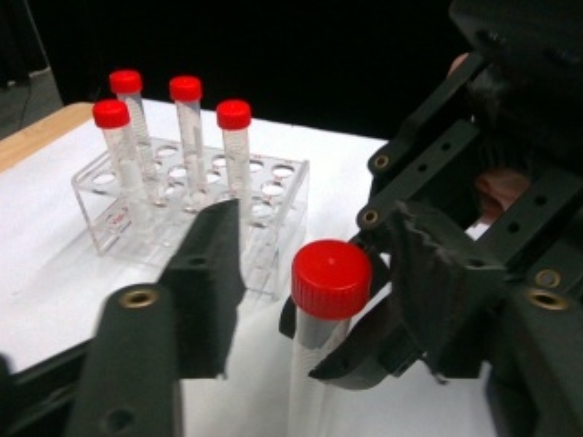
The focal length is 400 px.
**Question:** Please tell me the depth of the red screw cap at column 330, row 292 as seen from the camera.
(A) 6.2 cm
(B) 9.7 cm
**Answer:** B

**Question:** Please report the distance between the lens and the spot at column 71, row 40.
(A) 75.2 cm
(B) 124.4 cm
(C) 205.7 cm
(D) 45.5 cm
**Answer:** B

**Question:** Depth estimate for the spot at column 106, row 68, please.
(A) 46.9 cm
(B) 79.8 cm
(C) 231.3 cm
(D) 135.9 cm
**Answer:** D

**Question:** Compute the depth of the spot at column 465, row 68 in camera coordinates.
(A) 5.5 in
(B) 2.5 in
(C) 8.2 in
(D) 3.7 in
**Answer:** A

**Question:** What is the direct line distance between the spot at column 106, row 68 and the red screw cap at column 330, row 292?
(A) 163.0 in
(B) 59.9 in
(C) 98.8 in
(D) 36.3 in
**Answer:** B

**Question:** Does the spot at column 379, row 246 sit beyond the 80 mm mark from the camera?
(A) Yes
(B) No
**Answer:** A

